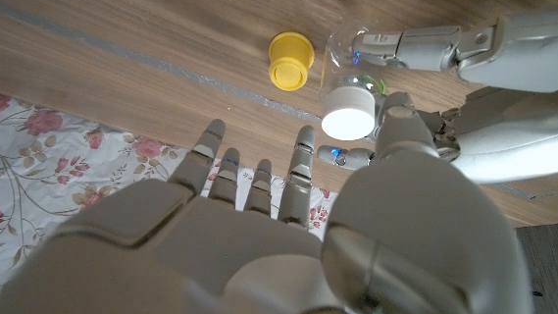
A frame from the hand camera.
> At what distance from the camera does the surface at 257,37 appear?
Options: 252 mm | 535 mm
252 mm
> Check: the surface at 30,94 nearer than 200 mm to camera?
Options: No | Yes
No
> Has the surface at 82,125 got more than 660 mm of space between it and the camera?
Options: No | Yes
No
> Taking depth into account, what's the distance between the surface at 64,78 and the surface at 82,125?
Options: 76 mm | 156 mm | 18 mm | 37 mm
156 mm
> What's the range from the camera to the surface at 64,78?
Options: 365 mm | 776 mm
365 mm
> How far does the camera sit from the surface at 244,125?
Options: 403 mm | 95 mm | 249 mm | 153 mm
403 mm
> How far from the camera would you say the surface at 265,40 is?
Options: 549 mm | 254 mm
254 mm
